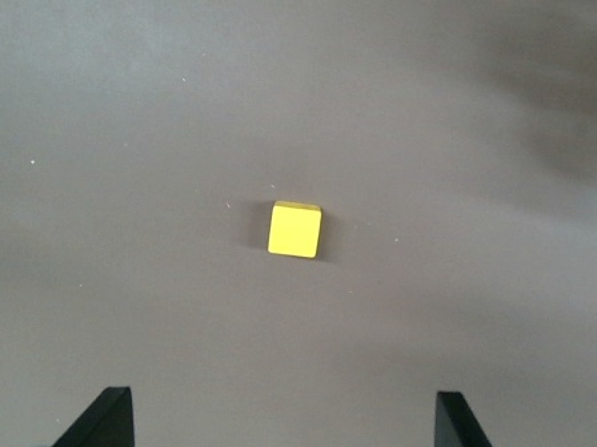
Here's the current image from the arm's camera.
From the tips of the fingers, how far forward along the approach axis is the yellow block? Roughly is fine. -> Around 37 cm to go.
